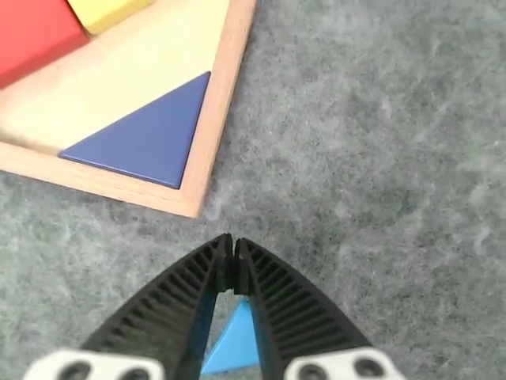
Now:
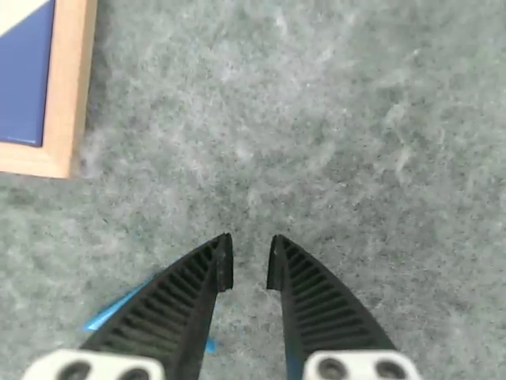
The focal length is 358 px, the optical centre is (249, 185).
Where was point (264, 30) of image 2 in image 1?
[368, 111]
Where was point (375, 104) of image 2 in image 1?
[458, 182]
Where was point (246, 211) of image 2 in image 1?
[335, 264]
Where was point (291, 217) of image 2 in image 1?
[373, 274]
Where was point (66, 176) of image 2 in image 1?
[195, 215]
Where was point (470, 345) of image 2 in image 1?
out of view
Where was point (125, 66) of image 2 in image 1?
[249, 128]
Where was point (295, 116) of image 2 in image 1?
[387, 185]
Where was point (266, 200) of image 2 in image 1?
[355, 257]
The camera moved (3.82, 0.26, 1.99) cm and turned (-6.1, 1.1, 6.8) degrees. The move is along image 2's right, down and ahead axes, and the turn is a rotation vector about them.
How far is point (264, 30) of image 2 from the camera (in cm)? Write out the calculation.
Same point in image 1: (368, 111)
Lens distortion: small
Corrected for the turn = (368, 111) rotated by (6.1, -1.1, -6.8) degrees = (352, 57)
Shift in x = 352 - 264 = 88 px
Pixels from centre = 352 - 249 = 103 px
Depth = (focal length * move right - pixels from centre * move ahead) / shift = (358 * 3.82 - 103 * 1.99) / 88 = (1367.56 - 204.97) / 88 = 1162.59 / 88 = 13.2 cm
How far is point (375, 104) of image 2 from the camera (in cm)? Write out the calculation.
Same point in image 1: (458, 182)
Lens distortion: small
Corrected for the turn = (458, 182) rotated by (6.1, -1.1, -6.8) degrees = (447, 120)
Shift in x = 447 - 375 = 72 px
Pixels from centre = 447 - 249 = 198 px
Depth = (focal length * move right - pixels from centre * move ahead) / shift = (358 * 3.82 - 198 * 1.99) / 72 = (1367.56 - 394.02) / 72 = 973.54 / 72 = 13.5 cm
